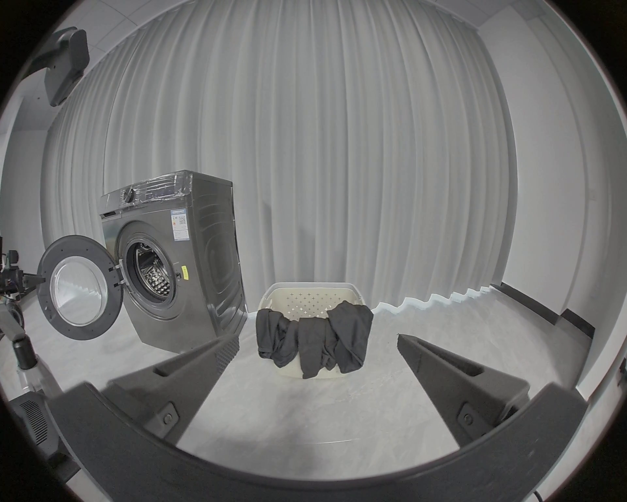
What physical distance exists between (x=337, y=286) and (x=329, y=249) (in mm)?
285

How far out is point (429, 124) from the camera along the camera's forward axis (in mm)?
788

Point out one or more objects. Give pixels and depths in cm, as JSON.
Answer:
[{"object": "basket", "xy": [306, 301], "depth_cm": 78.8}]

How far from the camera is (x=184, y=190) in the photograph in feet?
1.513

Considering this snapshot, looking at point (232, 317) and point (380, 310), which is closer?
point (232, 317)

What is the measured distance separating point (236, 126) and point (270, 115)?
19.3 centimetres

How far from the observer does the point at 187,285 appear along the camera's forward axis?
555 mm

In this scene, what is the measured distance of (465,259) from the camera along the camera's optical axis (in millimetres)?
1053

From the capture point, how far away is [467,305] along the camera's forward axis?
102.0cm

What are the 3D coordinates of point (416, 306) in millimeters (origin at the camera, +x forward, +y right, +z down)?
(1109, 761, 412)

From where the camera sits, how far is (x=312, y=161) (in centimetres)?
83.1

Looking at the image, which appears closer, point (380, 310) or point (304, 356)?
point (304, 356)

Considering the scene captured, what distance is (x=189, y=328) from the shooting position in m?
0.608

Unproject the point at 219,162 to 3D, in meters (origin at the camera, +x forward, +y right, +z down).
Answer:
(0.851, -0.555, -0.519)

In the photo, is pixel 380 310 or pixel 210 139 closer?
pixel 210 139

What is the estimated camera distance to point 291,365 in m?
0.593

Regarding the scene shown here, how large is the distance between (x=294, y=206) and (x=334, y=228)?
0.262 metres

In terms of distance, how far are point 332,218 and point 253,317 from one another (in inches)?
31.95
